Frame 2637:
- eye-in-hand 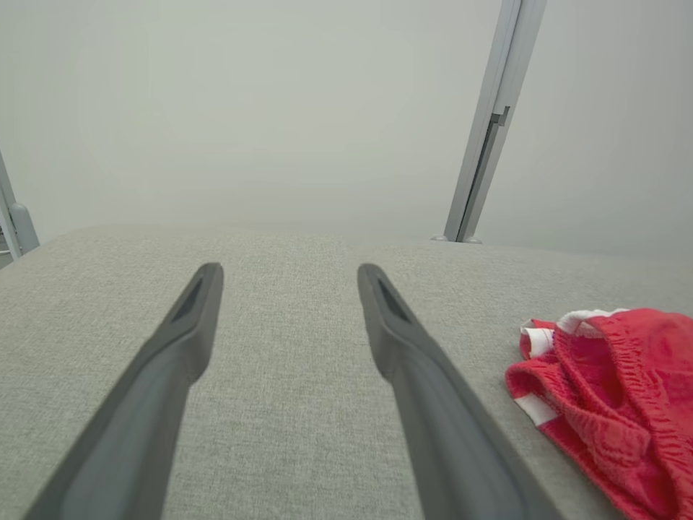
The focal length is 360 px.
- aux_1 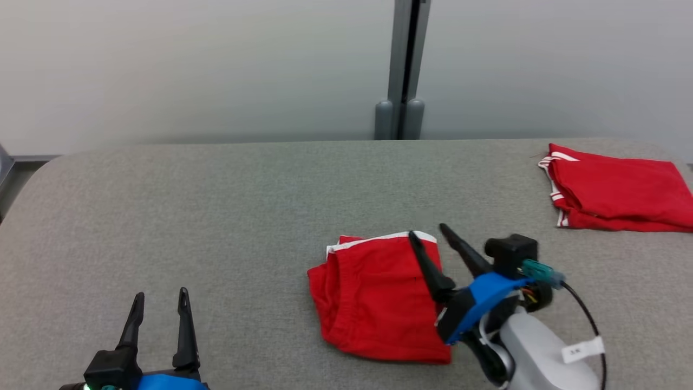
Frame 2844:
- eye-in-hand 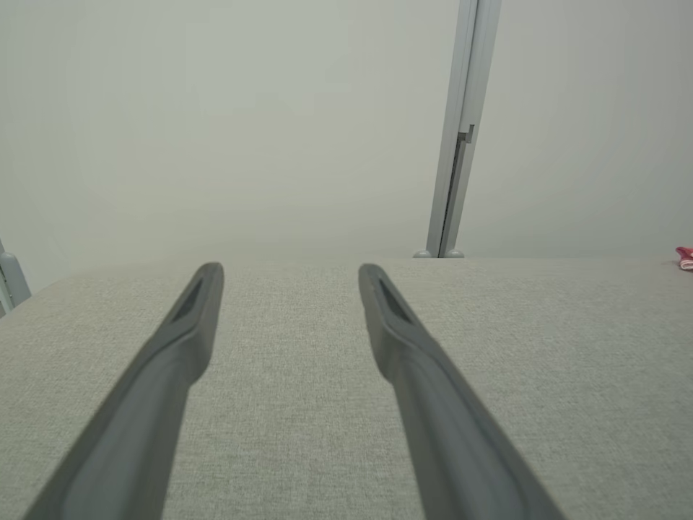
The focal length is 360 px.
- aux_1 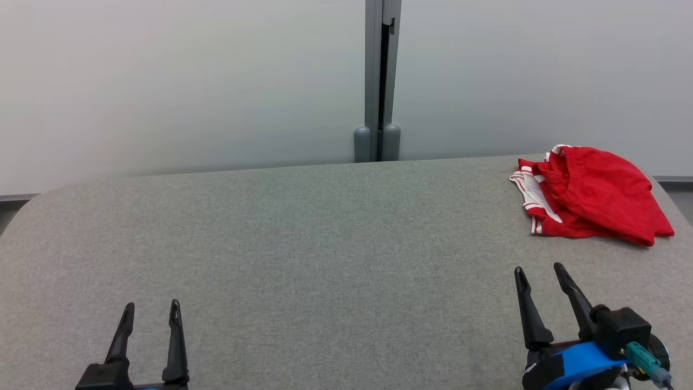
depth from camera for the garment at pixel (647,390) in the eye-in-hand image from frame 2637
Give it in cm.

21

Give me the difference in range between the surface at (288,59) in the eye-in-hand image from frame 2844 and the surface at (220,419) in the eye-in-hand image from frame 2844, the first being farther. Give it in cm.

37

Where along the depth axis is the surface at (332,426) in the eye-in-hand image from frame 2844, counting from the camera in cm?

25

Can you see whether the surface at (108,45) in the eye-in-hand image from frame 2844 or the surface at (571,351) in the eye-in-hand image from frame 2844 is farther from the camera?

surface at (108,45) in the eye-in-hand image from frame 2844

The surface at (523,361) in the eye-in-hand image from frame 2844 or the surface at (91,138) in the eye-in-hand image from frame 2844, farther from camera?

surface at (91,138) in the eye-in-hand image from frame 2844

